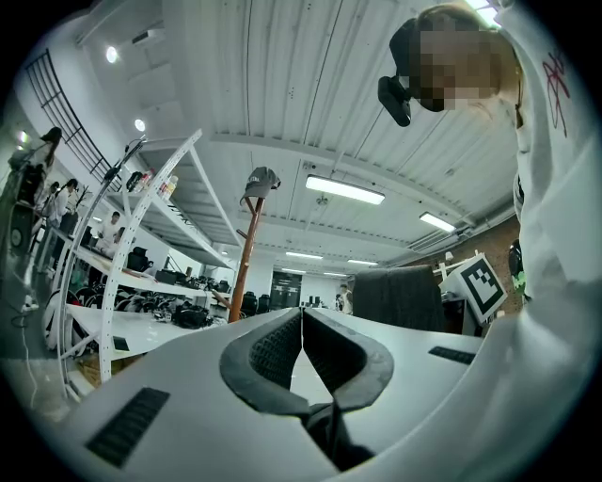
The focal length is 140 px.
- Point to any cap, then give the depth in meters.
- column 261, row 182, 0.60m
